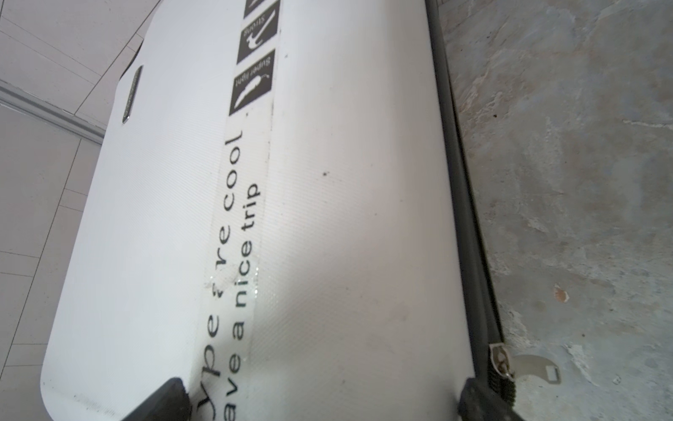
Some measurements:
Q1. how far is point <549, 373> from the white suitcase seen at <343, 222> in real life
Answer in a sentence.
A1. Going straight from the white suitcase seen at <343, 222> to point <549, 373> covers 21.9 cm.

Q2. camera distance: point <623, 5> less than the white suitcase seen at <343, 222>?
A2. No

Q3. Please report the distance between the lens and point <386, 309>. Tell me briefly.
A3. The distance between the lens and point <386, 309> is 8.1 cm.

Q4. Point <618, 254> is how far from the camera? Answer in a sentence.
A4. Seen from the camera, point <618, 254> lies at a depth of 21.0 cm.

Q5. What depth would a depth sensor at the camera report for point <184, 309>? Tell me briefly.
A5. The camera's distance to point <184, 309> comes out to 10.4 cm.

Q6. Who's farther from the camera here, point <222, 189> or point <629, 382>? Answer in a sentence.
A6. Between point <222, 189> and point <629, 382>, the more distant from the lens is point <629, 382>.

Q7. Next, the distance between point <386, 309> and point <222, 189>. Answer in a sentence.
A7. Taking depth into account, point <386, 309> and point <222, 189> are 7.6 cm apart.

